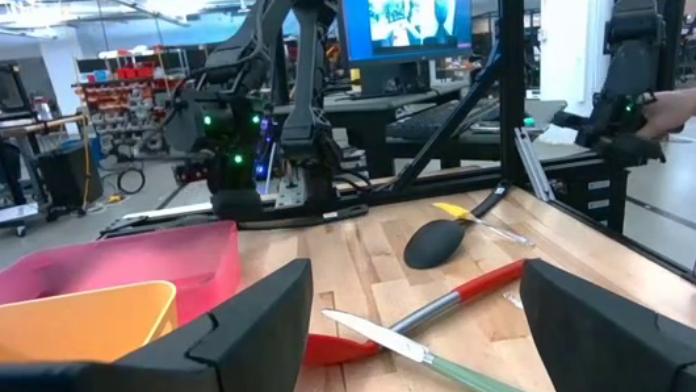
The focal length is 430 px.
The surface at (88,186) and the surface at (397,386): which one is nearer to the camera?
the surface at (397,386)
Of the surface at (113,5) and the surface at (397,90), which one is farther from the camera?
the surface at (113,5)
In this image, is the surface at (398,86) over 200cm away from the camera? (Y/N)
N
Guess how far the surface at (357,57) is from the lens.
approx. 105.1cm
